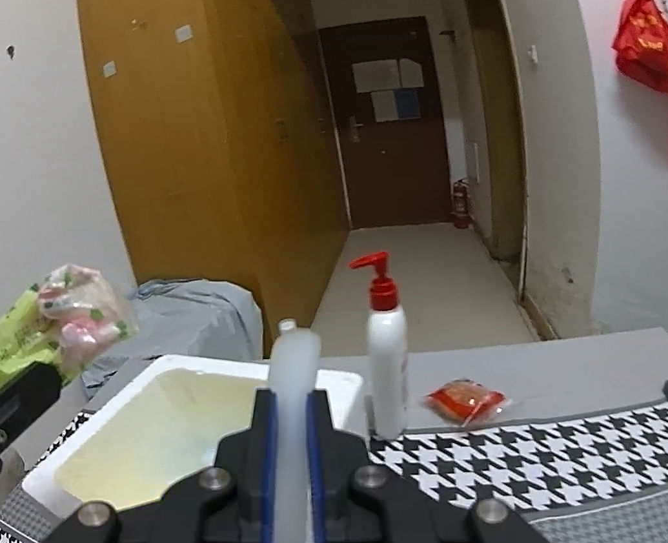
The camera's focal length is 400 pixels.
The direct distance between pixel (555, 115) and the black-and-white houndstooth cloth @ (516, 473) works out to 5.0 ft.
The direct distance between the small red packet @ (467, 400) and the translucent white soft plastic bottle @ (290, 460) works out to 1.2 ft.
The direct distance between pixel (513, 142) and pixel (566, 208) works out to 4.0 ft.
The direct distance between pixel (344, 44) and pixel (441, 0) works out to 3.4 ft.
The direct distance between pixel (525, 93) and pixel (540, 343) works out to 5.4 ft.
